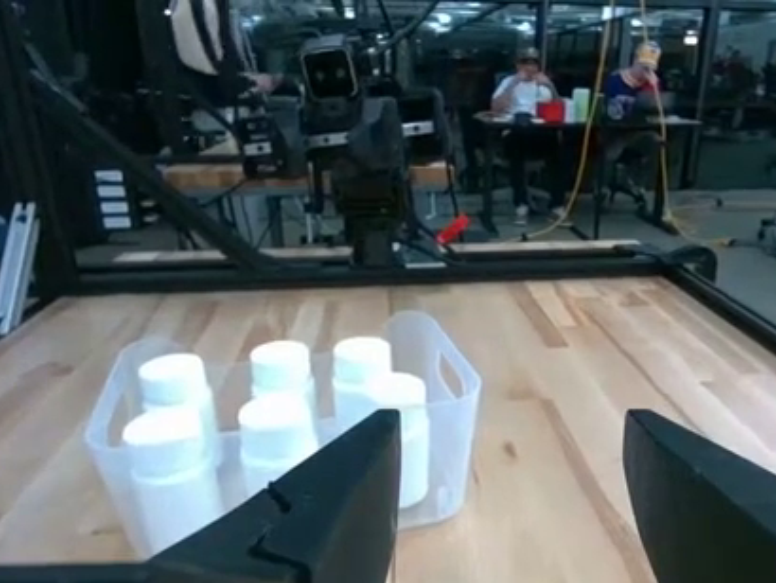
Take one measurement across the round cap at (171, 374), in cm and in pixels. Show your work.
Actual span ≈ 2.4 cm
Edges: (169, 354), (175, 403)
Span in the image = √((175 − 169)² + (403 − 354)²) = 49 px
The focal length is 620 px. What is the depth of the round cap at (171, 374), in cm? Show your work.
Distance from the camera = focal length × actual span ÷ span in the image = 620 × 2.4 ÷ 49 = 30.4 cm
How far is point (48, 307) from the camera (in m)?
0.672
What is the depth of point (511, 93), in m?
3.853
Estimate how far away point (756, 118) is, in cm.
458.2
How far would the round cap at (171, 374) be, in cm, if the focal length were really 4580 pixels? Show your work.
Distance from the camera = focal length × actual span ÷ span in the image = 4580 × 2.4 ÷ 49 = 224.3 cm
